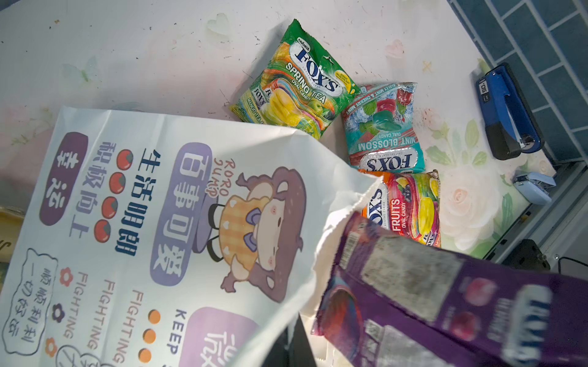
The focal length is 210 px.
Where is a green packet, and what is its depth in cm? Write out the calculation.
Location: (303, 89)
Edge pixels: (266, 67), (330, 123)
Apparent span = sqrt((330 - 266)^2 + (123 - 67)^2) = 85 px
Actual span ≈ 11.3 cm
Depth = focal length * actual span / apparent span = 210 * 11.3 / 85 = 27.9 cm
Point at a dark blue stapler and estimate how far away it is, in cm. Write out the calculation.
Location: (513, 133)
Edge pixels: (486, 73), (520, 152)
Apparent span = sqrt((520 - 486)^2 + (152 - 73)^2) = 86 px
Actual span ≈ 14.4 cm
Depth = focal length * actual span / apparent span = 210 * 14.4 / 86 = 35.2 cm
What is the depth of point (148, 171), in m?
0.150
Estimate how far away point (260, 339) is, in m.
0.082
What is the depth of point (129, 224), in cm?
14.7
